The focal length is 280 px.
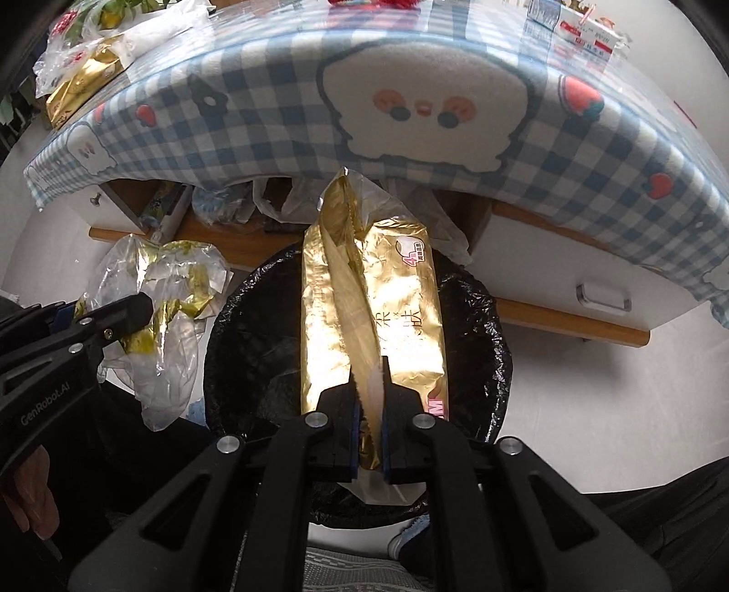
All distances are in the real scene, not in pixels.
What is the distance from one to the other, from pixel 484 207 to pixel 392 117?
142mm

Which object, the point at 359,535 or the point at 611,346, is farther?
the point at 611,346

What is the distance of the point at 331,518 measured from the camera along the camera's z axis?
0.178 m

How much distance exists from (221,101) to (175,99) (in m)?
0.040

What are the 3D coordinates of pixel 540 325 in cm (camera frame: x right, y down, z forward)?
(23.8, 4.1, 34.4)

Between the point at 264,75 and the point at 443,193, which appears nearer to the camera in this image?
the point at 264,75

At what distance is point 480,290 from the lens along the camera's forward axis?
0.249 m

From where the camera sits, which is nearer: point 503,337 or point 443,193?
point 503,337

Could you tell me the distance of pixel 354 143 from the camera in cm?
14.8

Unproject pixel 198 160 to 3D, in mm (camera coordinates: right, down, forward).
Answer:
(-131, -103, 165)

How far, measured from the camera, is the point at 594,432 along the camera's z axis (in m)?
0.409

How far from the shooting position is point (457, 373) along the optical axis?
0.276 meters

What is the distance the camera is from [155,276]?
11.5cm

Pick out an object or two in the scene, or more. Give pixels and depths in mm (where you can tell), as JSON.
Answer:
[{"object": "long gold foil package", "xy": [359, 296]}, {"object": "bin", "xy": [255, 342], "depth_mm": 290}]

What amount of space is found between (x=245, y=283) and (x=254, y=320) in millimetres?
44

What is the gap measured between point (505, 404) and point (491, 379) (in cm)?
2.7

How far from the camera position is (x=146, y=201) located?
15.19 inches

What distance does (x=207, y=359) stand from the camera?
231mm
